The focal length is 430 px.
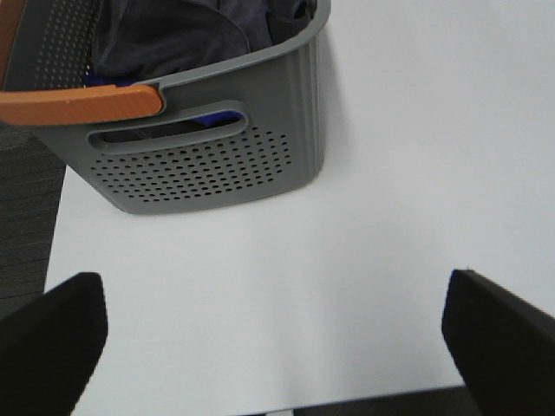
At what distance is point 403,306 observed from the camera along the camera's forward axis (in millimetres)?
365

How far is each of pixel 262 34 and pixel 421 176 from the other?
0.22 m

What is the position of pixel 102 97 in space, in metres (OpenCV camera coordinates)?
(-0.109, -0.058, 0.272)

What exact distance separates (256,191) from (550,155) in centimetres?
28.7

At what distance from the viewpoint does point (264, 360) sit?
0.36 m

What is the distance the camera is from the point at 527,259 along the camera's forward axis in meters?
0.37

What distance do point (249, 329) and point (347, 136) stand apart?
226 millimetres

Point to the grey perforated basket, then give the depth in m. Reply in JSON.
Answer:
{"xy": [217, 169], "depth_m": 0.372}

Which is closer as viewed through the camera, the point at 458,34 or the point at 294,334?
the point at 294,334

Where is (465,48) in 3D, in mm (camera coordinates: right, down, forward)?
(223, -166, 509)

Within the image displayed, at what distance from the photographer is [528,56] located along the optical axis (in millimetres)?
488

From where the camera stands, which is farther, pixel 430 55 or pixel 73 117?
pixel 430 55

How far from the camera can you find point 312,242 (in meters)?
0.41

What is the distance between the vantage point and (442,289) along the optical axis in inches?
14.49

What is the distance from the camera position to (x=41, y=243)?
4.248 ft

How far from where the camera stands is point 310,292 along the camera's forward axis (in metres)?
0.38

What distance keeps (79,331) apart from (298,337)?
0.936 ft
